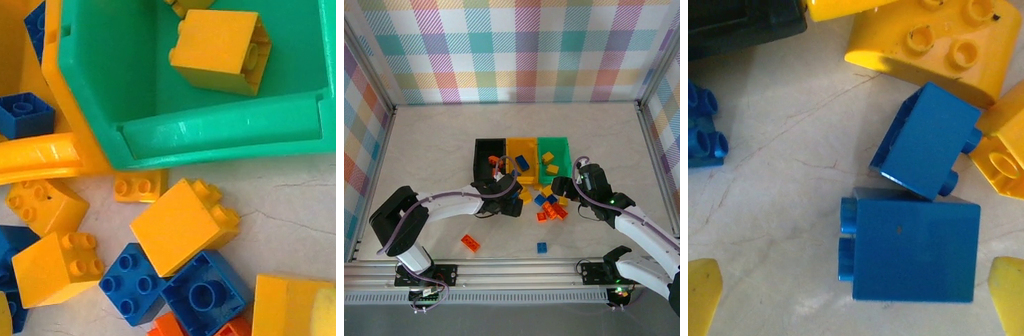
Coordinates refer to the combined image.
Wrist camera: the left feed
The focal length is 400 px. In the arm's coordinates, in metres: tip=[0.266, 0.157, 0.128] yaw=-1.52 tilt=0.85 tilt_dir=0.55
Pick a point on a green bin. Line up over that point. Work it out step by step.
Green bin: pixel (238, 135)
Spot straight below the gripper: (256, 291)
Offset right in the picture ≈ -0.001 m
Offset up in the picture ≈ 0.066 m
Picture right, in the arm's axes = (cos(yaw), sin(yaw)) = (cos(-1.52), sin(-1.52)) = (0.051, -0.999)
Picture up, in the arm's axes = (-sin(yaw), cos(yaw)) = (0.999, 0.051)
Move = offset right × picture right + offset up × picture up = -0.001 × (0.051, -0.999) + 0.066 × (0.999, 0.051) = (0.066, 0.004) m
Goal = tip + move = (0.266, 0.157) + (0.066, 0.004) = (0.332, 0.161) m
Length of the move = √(0.066² + 0.004²) = 0.066 m
Lined up before moving (within 0.02 m)? 0.066 ≥ 0.02, so no
